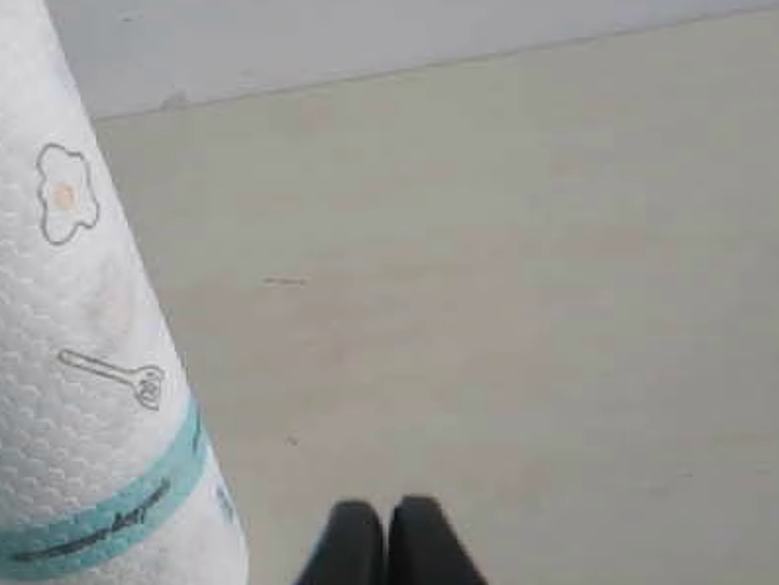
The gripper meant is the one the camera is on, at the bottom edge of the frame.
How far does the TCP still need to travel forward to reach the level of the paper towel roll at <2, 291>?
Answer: roughly 4.6 in
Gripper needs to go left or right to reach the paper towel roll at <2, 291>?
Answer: left
